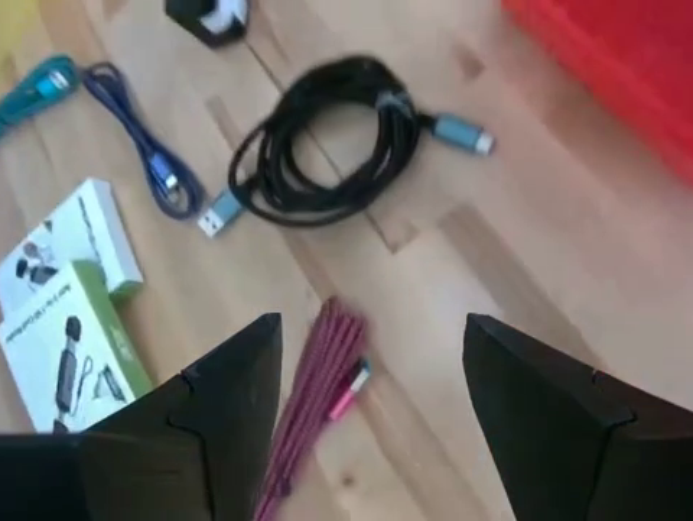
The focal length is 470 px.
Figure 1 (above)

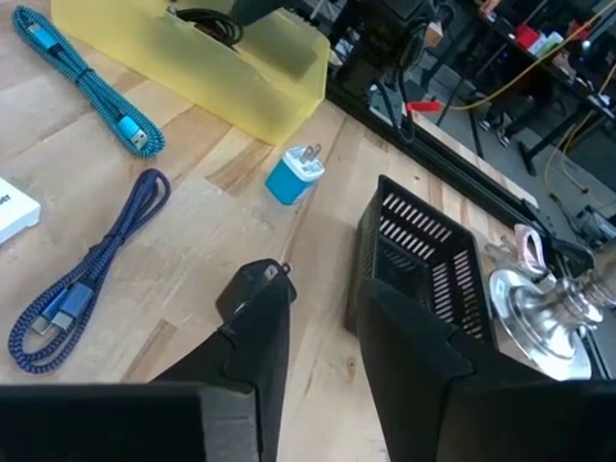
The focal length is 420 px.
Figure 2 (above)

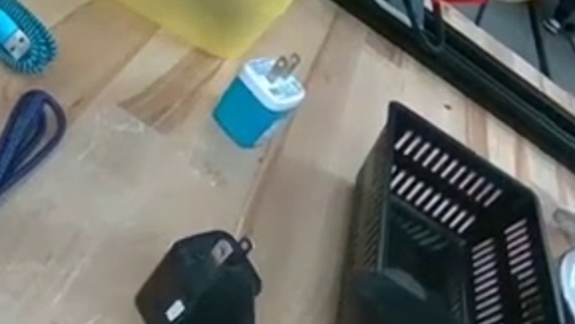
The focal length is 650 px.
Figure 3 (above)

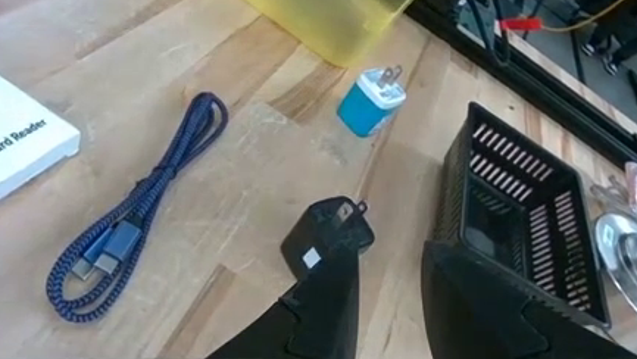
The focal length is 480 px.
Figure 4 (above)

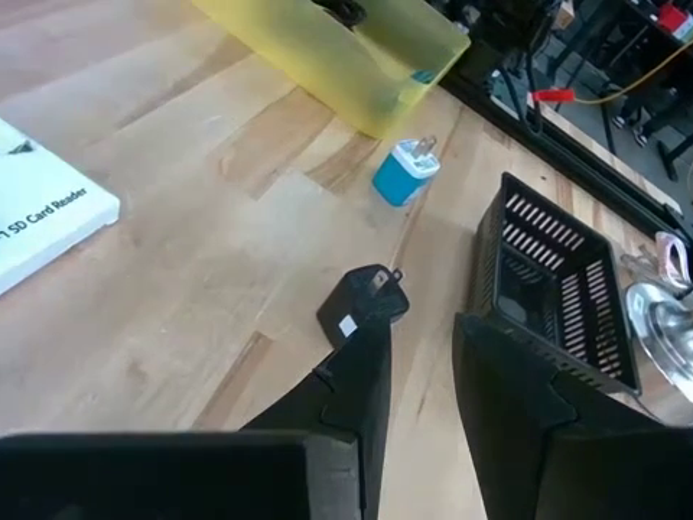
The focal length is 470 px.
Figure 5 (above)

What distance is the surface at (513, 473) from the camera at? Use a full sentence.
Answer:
The surface at (513, 473) lies at roughly 6.8 centimeters from the camera.
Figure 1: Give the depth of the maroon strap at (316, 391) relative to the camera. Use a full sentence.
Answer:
The depth at the maroon strap at (316, 391) is 22.7 centimeters.
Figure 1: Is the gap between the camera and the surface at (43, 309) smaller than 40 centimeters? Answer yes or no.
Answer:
Yes.
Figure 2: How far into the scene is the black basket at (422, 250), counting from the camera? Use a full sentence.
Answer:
From the lens, the black basket at (422, 250) is about 41.6 centimeters away.
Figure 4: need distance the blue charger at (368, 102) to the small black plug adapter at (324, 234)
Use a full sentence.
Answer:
As the crow flies, the blue charger at (368, 102) to the small black plug adapter at (324, 234) is 13.8 centimeters.
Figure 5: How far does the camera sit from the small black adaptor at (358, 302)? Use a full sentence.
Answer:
Along the camera's viewing axis, the small black adaptor at (358, 302) is 23.9 centimeters out.
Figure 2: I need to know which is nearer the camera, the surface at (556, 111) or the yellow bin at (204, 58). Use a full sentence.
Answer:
Out of the surface at (556, 111) and the yellow bin at (204, 58), closest to the camera is the yellow bin at (204, 58).
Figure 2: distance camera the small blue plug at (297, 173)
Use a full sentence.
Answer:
From the lens, the small blue plug at (297, 173) is about 34.7 centimeters away.
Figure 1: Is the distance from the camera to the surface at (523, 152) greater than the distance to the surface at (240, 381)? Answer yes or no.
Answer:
Yes.
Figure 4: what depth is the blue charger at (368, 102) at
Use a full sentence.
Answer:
Looking through the camera, the blue charger at (368, 102) is about 34.5 centimeters away.
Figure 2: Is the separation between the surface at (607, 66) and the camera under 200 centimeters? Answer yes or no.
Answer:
No.
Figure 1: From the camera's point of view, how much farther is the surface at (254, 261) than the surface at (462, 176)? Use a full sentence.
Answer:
Along the optical axis, the surface at (254, 261) is offset behind the surface at (462, 176) by 4.2 centimeters.
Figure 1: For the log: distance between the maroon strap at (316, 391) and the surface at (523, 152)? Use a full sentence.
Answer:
The surface at (523, 152) lies at a distance from the maroon strap at (316, 391) of about 14.5 centimeters.
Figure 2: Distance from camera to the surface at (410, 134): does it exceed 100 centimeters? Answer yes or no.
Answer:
No.
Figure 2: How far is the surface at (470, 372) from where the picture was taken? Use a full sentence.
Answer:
Measured from the camera, the surface at (470, 372) is 6.1 centimeters away.
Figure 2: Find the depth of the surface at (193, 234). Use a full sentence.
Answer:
Looking through the camera, the surface at (193, 234) is about 29.0 centimeters away.
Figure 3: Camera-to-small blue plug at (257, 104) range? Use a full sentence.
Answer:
The small blue plug at (257, 104) has a depth from the camera of 35.1 centimeters.
